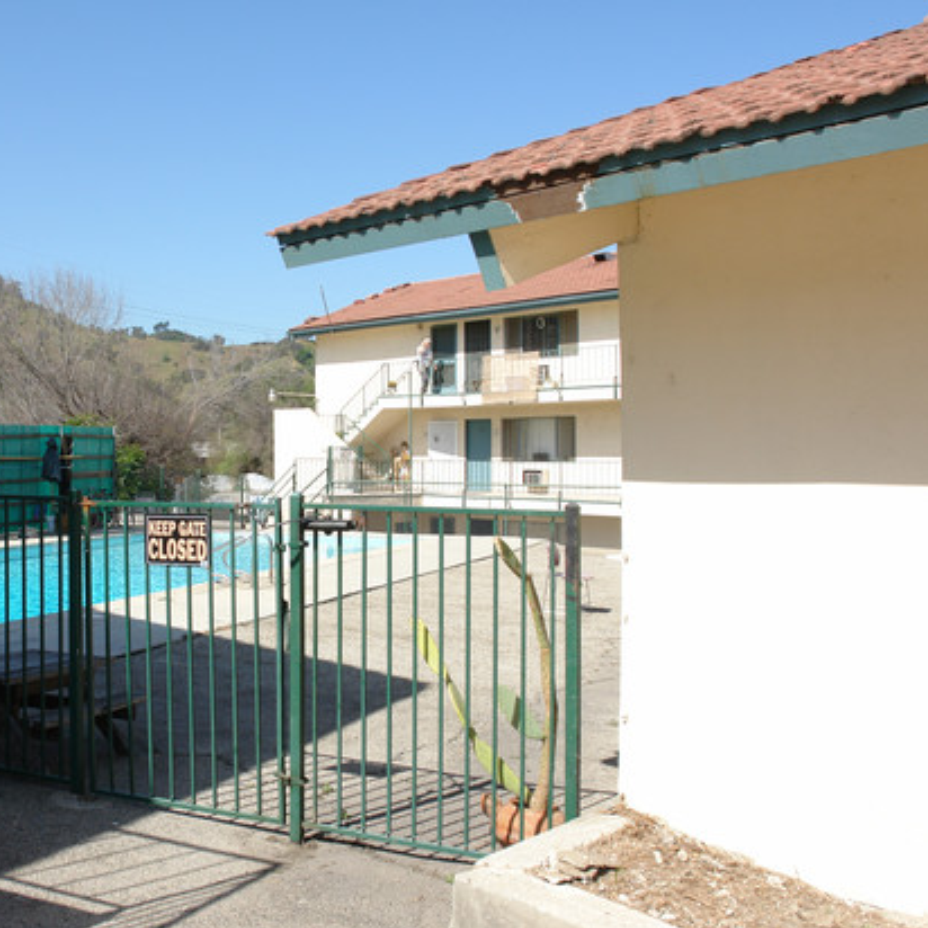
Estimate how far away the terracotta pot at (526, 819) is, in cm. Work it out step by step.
Endpoints: (479, 807), (564, 818)
Actual size: about 41.3 cm
Apparent size = sqrt((564 - 479)^2 + (818 - 807)^2) = 86 px
Focal length: about 1080 px
Depth = focal length * actual size / apparent size = 1080 * 41.3 / 86 = 518.7 cm
